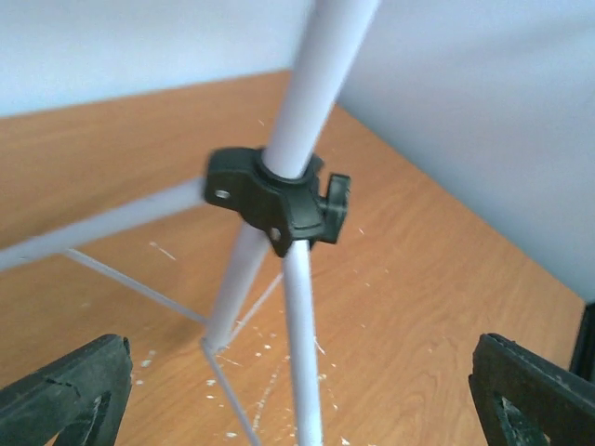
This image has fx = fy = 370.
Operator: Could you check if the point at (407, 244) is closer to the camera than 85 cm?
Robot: yep
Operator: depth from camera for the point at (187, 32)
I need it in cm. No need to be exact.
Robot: 55 cm
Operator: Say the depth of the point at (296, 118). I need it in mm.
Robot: 140 mm
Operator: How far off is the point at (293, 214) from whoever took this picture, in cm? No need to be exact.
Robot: 16 cm
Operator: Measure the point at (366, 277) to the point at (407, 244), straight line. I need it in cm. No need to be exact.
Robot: 11 cm
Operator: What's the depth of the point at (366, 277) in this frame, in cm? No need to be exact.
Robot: 46 cm
